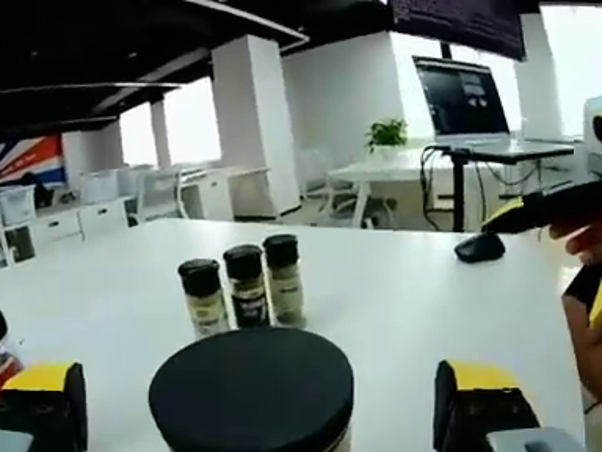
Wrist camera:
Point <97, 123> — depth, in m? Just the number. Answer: 5.291
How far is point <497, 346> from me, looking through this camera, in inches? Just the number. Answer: 11.2
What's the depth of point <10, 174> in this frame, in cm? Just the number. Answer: 455.2
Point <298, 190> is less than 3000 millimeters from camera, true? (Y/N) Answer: N
